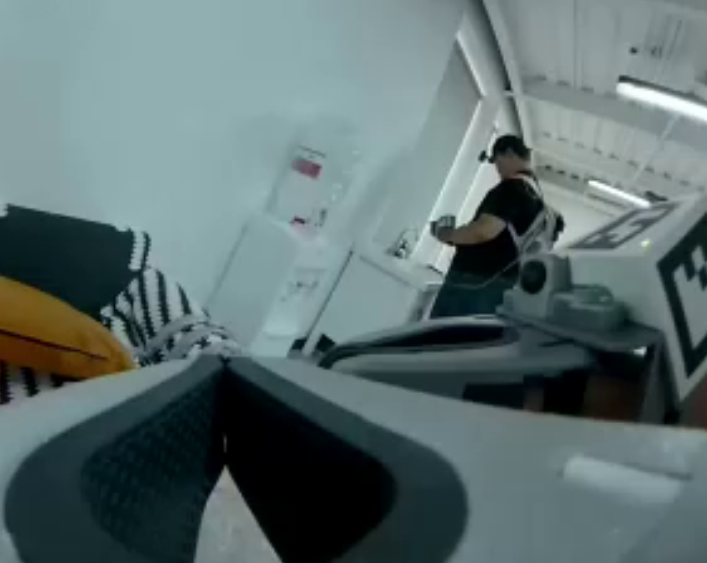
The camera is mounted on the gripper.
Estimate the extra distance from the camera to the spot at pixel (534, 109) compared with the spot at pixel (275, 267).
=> approximately 3.03 m
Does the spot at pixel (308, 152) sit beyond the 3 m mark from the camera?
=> no
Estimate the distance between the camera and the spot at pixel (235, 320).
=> approximately 1.53 m
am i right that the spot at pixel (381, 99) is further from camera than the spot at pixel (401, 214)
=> no
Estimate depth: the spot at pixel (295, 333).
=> approximately 1.70 m
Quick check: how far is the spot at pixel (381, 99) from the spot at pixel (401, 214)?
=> approximately 1.42 m
